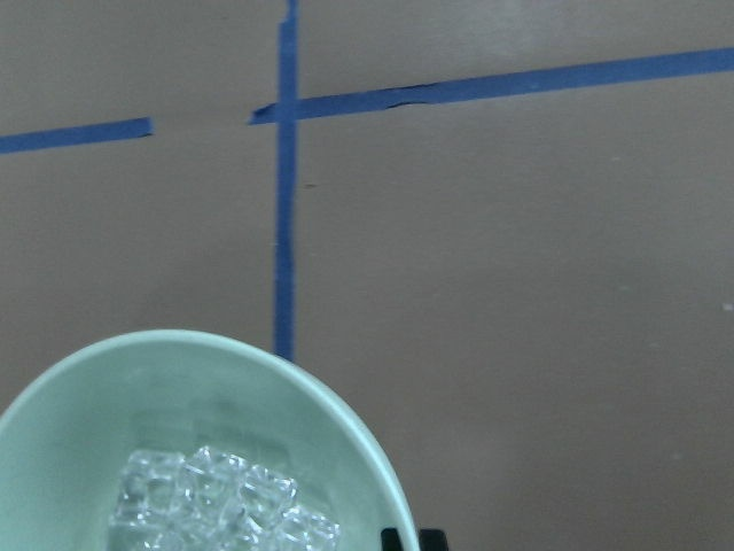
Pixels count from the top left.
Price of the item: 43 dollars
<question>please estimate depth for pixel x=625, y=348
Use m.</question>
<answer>0.214 metres</answer>
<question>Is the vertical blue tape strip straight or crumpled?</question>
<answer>Mostly straight</answer>
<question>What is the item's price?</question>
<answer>The item's price is 43 dollars.</answer>
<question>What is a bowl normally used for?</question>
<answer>It is normally used for holding or serving food.</answer>
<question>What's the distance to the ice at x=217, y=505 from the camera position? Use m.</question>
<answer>0.190 metres</answer>
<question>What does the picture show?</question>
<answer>A pale green bowl holding clear, ice-like cubes is in front of a brownish-grey surface marked with strips of blue tape.</answer>
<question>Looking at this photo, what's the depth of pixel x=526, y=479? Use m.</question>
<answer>0.215 metres</answer>
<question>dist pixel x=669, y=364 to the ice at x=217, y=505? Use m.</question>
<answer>0.181 metres</answer>
